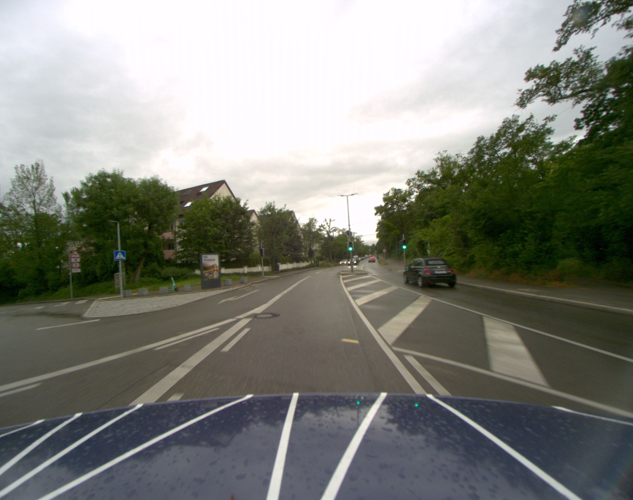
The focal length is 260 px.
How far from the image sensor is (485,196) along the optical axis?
1485 cm

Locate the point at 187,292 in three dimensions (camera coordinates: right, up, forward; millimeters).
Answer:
(-8702, -2838, 16551)

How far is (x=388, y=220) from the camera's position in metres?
70.5

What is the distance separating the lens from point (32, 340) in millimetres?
6133

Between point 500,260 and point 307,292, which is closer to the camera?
point 307,292

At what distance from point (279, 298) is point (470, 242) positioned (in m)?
15.8

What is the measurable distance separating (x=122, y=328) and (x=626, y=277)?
803 inches

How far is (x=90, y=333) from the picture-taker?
6643mm

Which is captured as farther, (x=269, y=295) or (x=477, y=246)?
(x=477, y=246)

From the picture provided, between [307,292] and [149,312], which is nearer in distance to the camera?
[149,312]

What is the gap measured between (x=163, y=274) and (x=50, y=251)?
18113mm

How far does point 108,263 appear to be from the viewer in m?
25.1

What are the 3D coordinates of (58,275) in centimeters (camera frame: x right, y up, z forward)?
(-3181, -316, 2917)

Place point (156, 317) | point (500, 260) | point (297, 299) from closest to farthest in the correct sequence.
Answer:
1. point (156, 317)
2. point (297, 299)
3. point (500, 260)

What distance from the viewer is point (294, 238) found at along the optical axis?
144 ft

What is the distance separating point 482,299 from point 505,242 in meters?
6.76

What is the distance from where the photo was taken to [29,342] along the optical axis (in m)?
6.04

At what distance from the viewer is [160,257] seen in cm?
2720

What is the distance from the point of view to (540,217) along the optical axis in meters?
12.1

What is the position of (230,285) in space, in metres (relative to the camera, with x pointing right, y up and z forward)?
(-6.59, -2.65, 18.95)

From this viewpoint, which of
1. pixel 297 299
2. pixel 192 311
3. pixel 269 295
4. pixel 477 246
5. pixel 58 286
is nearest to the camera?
pixel 192 311

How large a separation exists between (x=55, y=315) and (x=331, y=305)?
12.6 metres

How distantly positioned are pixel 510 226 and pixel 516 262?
80.3 inches
